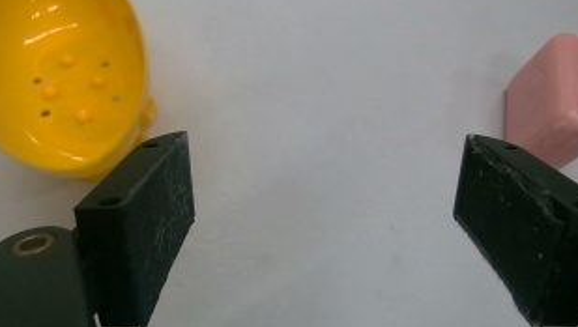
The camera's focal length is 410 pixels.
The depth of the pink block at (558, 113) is 20.6 cm.
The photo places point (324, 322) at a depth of 18.2 cm.
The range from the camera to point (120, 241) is 7.5 cm.
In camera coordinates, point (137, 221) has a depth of 7.9 cm.
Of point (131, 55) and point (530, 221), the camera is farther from point (131, 55).
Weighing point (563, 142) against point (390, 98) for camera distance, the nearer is point (563, 142).
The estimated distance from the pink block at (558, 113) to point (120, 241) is 21.9 cm.
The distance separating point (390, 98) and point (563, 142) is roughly 10.0 cm.
